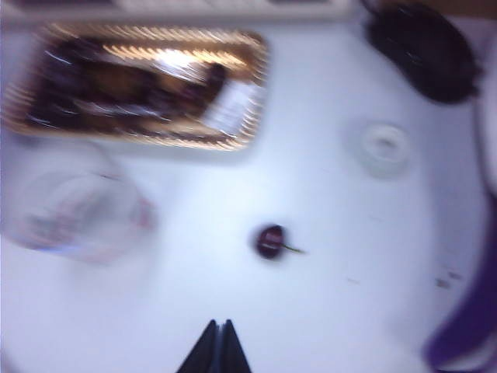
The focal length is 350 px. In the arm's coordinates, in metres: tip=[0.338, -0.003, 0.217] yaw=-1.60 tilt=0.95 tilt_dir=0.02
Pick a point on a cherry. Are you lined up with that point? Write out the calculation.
Cherry: pixel (269, 244)
Going straight down, the gripper lands at: (257, 332)
Offset right in the picture ≈ 0.009 m
Offset up in the picture ≈ 0.063 m
Picture right, in the arm's axes = (cos(yaw), sin(yaw)) = (cos(-1.60), sin(-1.60)) = (-0.029, -1.000)
Picture up, in the arm's axes = (-sin(yaw), cos(yaw)) = (1.000, -0.029)
Move = offset right · picture right + offset up · picture up = 0.009 · (-0.029, -1.000) + 0.063 · (1.000, -0.029) = (0.063, -0.011) m
New position = tip + move = (0.338, -0.003) + (0.063, -0.011) = (0.401, -0.014) m
Length of the move = √(0.063² + (-0.011)²) = 0.064 m
Lined up (within 0.02 m)? 0.064 ≥ 0.02, so no
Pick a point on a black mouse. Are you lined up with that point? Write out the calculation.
Black mouse: pixel (432, 54)
Going straight down, the gripper lands at: (257, 332)
Offset right in the picture ≈ 0.155 m
Offset up in the picture ≈ 0.237 m
Picture right, in the arm's axes = (cos(yaw), sin(yaw)) = (cos(-1.60), sin(-1.60)) = (-0.029, -1.000)
Picture up, in the arm's axes = (-sin(yaw), cos(yaw)) = (1.000, -0.029)
Move = offset right · picture right + offset up · picture up = 0.155 · (-0.029, -1.000) + 0.237 · (1.000, -0.029) = (0.233, -0.162) m
New position = tip + move = (0.338, -0.003) + (0.233, -0.162) = (0.571, -0.165) m
Length of the move = √(0.233² + (-0.162)²) = 0.284 m
Lined up (within 0.02 m)? 0.284 ≥ 0.02, so no
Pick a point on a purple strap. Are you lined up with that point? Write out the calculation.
Purple strap: pixel (474, 322)
Going straight down, the gripper lands at: (257, 332)
Offset right in the picture ≈ 0.163 m
Offset up in the picture ≈ 0.010 m
Picture right, in the arm's axes = (cos(yaw), sin(yaw)) = (cos(-1.60), sin(-1.60)) = (-0.029, -1.000)
Picture up, in the arm's axes = (-sin(yaw), cos(yaw)) = (1.000, -0.029)
Move = offset right · picture right + offset up · picture up = 0.163 · (-0.029, -1.000) + 0.010 · (1.000, -0.029) = (0.005, -0.163) m
New position = tip + move = (0.338, -0.003) + (0.005, -0.163) = (0.343, -0.166) m
Length of the move = √(0.005² + (-0.163)²) = 0.163 m
Lined up (within 0.02 m)? 0.163 ≥ 0.02, so no
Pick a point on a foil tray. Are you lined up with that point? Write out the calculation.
Foil tray: pixel (140, 47)
Going straight down, the gripper lands at: (257, 332)
Offset right in the picture ≈ -0.127 m
Offset up in the picture ≈ 0.272 m
Picture right, in the arm's axes = (cos(yaw), sin(yaw)) = (cos(-1.60), sin(-1.60)) = (-0.029, -1.000)
Picture up, in the arm's axes = (-sin(yaw), cos(yaw)) = (1.000, -0.029)
Move = offset right · picture right + offset up · picture up = -0.127 · (-0.029, -1.000) + 0.272 · (1.000, -0.029) = (0.276, 0.119) m
New position = tip + move = (0.338, -0.003) + (0.276, 0.119) = (0.614, 0.116) m
Length of the move = √(0.276² + 0.119²) = 0.301 m
Lined up (within 0.02 m)? 0.301 ≥ 0.02, so no
